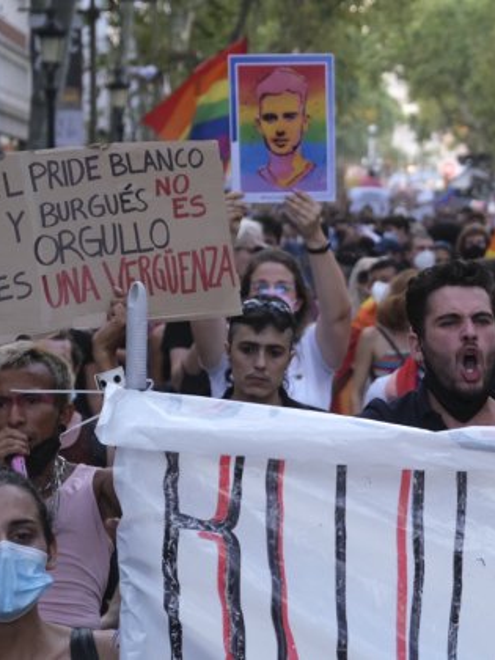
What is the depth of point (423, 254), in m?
15.926
